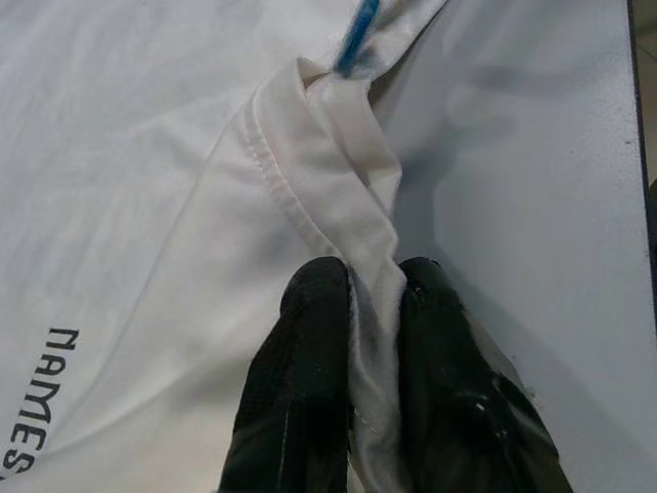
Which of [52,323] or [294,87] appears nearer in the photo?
[294,87]

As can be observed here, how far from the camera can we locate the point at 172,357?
0.405ft

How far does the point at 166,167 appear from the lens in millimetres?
167

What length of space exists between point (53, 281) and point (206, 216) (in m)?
0.101

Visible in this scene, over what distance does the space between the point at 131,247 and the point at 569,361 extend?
15.0cm

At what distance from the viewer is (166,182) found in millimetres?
164

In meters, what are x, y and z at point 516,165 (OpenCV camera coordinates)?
(0.048, -0.022, 0.110)

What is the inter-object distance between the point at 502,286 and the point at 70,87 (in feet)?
0.816

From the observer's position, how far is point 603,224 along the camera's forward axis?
97 millimetres

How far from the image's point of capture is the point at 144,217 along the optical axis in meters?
0.163

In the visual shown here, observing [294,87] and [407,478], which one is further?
[294,87]

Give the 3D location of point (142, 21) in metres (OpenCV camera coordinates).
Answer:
(-0.102, -0.122, 0.219)

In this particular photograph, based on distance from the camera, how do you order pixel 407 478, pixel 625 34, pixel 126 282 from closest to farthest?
1. pixel 407 478
2. pixel 625 34
3. pixel 126 282

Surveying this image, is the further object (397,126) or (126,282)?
(126,282)

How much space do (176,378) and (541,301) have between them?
0.100 m

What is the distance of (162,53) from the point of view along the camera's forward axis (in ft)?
0.655

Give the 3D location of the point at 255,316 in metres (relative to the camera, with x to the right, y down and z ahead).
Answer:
(-0.021, 0.017, 0.111)

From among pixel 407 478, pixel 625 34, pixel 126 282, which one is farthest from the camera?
pixel 126 282

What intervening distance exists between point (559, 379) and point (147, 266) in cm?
13.3

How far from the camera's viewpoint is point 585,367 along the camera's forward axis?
8.8 centimetres

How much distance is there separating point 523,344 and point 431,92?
7.5 centimetres

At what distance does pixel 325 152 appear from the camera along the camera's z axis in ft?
0.358

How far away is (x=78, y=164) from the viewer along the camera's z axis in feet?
0.658
